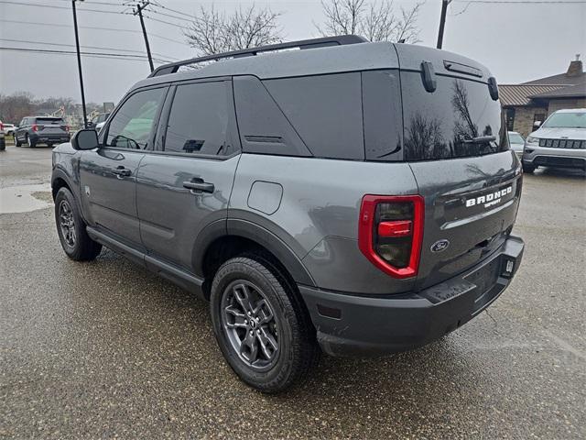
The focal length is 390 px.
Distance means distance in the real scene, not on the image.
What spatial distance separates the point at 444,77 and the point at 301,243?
1.14 m

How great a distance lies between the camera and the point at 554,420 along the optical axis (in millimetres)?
2051

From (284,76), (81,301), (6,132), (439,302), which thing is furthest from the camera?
(6,132)

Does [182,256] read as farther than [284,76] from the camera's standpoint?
Yes

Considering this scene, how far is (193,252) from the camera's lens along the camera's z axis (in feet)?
8.25

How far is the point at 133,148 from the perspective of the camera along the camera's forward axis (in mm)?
3145

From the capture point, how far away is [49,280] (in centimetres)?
378

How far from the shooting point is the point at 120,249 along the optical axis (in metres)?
3.32

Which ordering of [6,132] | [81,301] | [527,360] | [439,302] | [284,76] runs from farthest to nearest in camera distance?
[6,132] > [81,301] > [527,360] > [284,76] > [439,302]

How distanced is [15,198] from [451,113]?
8.50 meters

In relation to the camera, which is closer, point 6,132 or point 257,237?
point 257,237

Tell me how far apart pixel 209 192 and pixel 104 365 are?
51.8 inches

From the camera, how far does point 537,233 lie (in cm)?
562

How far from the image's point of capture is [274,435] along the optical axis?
195 centimetres

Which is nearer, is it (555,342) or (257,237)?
(257,237)

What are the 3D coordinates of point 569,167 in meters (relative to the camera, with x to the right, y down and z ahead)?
(7.35, -1.40, 10.26)

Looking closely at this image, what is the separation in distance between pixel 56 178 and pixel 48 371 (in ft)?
8.46

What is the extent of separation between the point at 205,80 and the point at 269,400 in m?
2.05

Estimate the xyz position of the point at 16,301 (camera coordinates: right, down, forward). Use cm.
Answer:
(-240, 70, 334)

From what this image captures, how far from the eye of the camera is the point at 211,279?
2615mm

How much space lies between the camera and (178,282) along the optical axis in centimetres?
276

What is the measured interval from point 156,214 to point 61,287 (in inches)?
62.9

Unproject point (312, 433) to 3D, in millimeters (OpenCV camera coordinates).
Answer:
(101, 1091, 1974)
